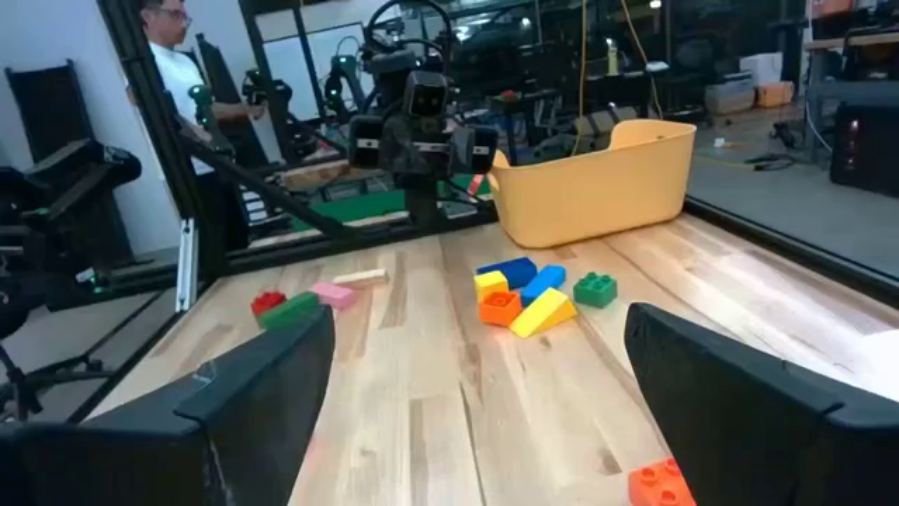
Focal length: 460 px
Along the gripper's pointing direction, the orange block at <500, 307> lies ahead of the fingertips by 313 millimeters.
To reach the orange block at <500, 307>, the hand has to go right.
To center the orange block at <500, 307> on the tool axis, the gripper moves 42 millimeters right and 158 millimeters down.
